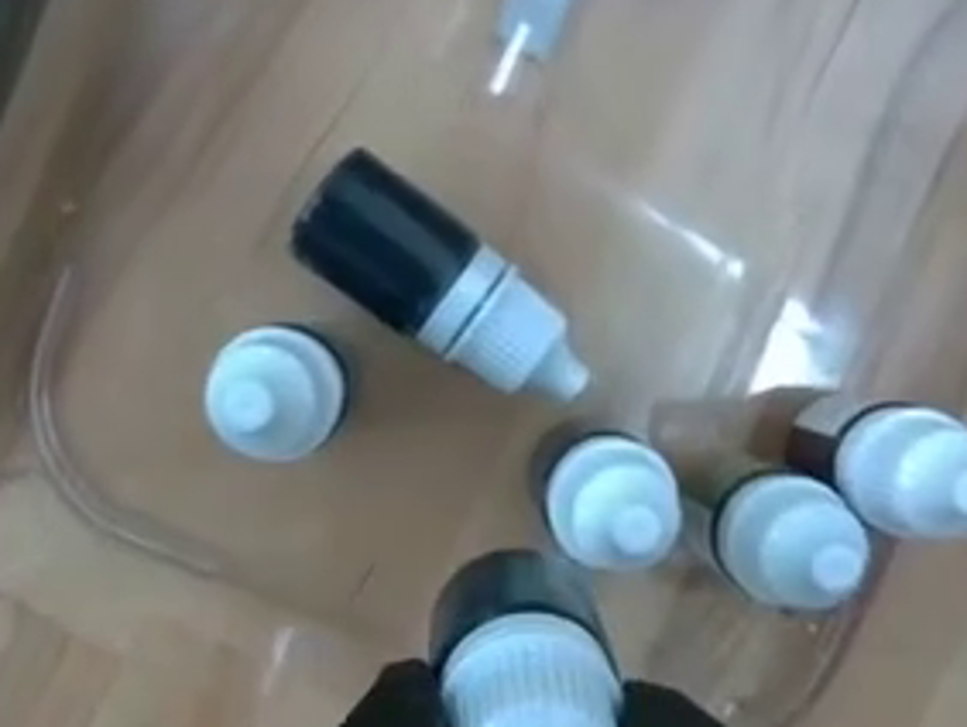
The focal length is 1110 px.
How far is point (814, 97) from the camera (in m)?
0.176
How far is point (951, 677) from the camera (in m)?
0.193
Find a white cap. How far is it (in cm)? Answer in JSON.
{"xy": [272, 396], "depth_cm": 14.1}
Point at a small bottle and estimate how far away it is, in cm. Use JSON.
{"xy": [385, 245], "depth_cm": 16.0}
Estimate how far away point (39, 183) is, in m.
0.178
